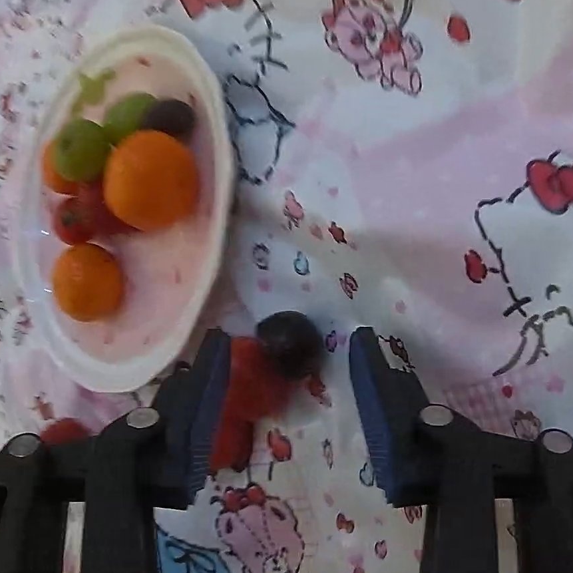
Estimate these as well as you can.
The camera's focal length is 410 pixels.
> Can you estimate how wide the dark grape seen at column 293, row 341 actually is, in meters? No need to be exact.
0.02 m
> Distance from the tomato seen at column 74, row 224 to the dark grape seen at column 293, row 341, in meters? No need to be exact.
0.14 m
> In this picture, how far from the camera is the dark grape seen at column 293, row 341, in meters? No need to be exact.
0.14 m
